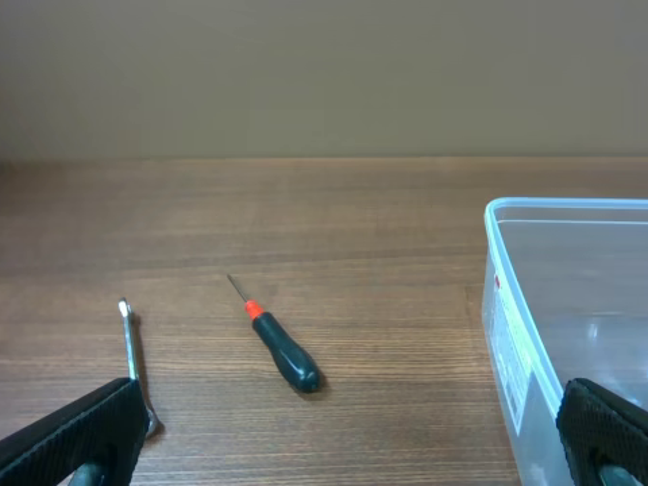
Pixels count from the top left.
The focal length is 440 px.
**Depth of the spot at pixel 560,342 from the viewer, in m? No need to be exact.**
About 0.31m

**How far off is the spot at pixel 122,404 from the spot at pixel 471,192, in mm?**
About 487mm

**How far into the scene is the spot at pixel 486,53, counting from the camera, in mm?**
About 531mm

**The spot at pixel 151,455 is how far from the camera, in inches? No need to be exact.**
About 10in

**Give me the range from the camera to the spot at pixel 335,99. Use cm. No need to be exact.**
About 58cm

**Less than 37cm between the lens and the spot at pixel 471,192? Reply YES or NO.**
NO

